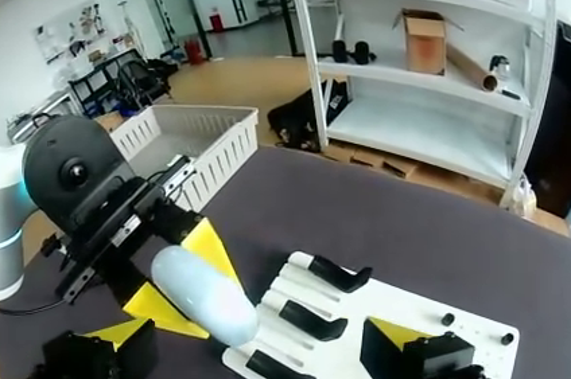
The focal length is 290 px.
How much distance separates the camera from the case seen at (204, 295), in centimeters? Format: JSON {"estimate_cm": 11.1}
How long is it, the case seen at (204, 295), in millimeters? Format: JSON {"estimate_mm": 57}
